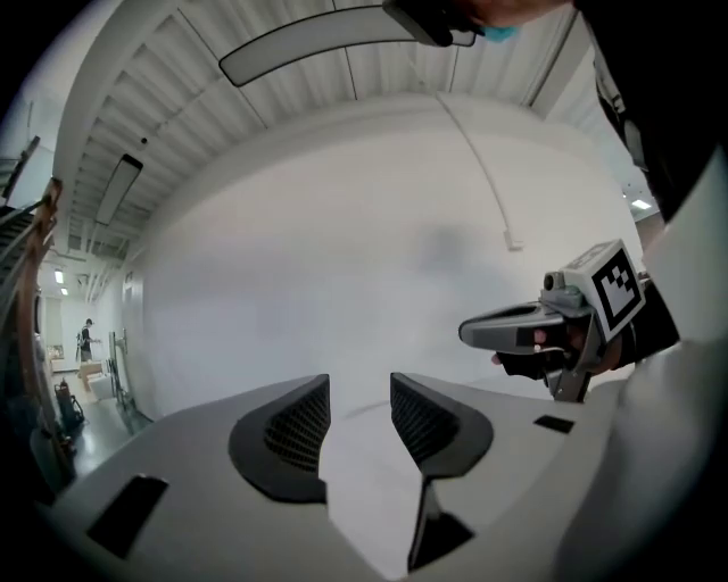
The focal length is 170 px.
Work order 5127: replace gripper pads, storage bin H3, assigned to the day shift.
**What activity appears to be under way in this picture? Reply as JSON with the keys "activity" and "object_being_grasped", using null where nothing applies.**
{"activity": "a person is holding up a hand-held gripper, with no clear manipulation task under way", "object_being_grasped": null}

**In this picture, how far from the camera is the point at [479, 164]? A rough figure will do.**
approximately 0.67 meters

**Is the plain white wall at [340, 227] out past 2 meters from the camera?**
no

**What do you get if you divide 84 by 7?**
Twelve

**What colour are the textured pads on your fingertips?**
The textured pads on your fingertips are black.

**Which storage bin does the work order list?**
The work order lists storage bin H3.

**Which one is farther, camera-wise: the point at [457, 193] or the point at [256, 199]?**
the point at [256, 199]

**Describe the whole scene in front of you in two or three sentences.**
Your two dark, textured fingertips point toward a large, blank wall in an indoor space with a ridged ceiling and long light fixtures. On the right, a hand holds a grey gripper device with a black-and-white square marker on it. Far off on the left, a person stands in a workshop-like area near some boxes.

